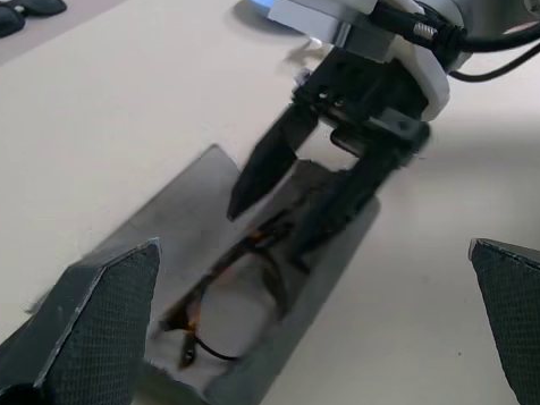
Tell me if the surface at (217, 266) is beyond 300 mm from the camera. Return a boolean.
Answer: False
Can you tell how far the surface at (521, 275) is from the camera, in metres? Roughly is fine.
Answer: About 0.08 m from the camera.
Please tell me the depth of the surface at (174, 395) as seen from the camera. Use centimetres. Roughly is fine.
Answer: About 19 cm.
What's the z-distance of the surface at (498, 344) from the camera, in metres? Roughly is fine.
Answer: I'd say 0.09 m.
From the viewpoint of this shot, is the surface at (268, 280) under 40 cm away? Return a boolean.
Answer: True
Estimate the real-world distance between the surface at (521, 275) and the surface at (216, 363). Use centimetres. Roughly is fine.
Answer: About 16 cm.
